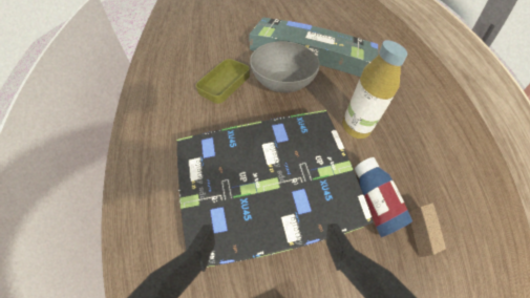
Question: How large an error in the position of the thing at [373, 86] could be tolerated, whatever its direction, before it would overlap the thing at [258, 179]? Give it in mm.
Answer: 33

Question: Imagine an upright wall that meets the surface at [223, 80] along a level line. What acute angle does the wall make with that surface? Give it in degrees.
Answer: 90

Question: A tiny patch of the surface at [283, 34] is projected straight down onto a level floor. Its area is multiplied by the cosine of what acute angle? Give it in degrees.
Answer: 1

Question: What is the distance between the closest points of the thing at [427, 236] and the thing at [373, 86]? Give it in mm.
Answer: 127

